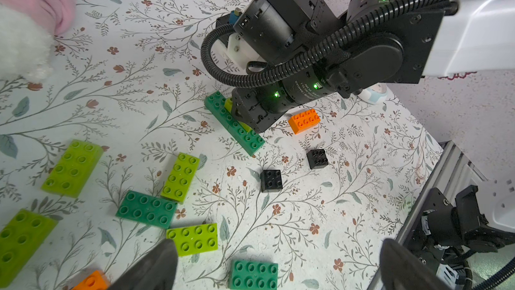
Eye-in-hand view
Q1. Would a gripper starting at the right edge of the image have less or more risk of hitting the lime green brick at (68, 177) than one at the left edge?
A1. less

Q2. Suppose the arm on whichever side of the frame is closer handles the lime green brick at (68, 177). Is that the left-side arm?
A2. yes

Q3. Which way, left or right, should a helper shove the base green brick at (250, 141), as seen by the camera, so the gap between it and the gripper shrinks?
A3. right

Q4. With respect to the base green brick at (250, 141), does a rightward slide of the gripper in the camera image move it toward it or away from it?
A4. away from it

